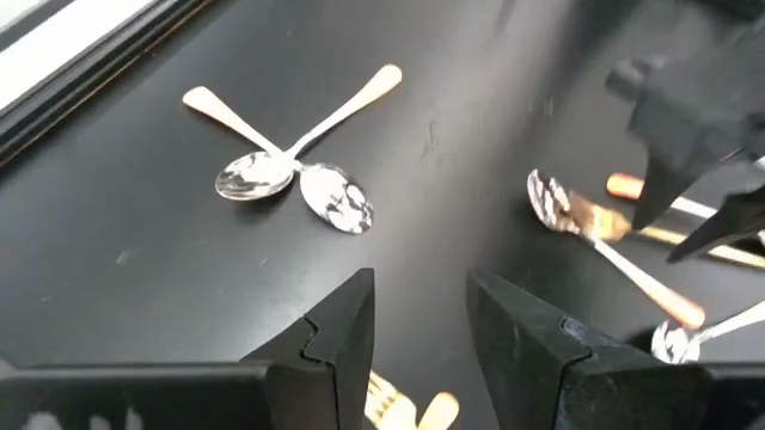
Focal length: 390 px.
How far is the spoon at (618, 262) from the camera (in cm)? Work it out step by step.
Physical size ≈ 16.9 cm
Opposite edges: (527, 182), (693, 328)
Size in pixels = √((693 - 527)² + (328 - 182)²) = 221 px
Depth = focal length × physical size / size in pixels = 390 × 16.9 / 221 = 29.8 cm
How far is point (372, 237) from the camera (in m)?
0.305
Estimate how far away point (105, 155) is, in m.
0.312
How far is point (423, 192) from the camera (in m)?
0.326
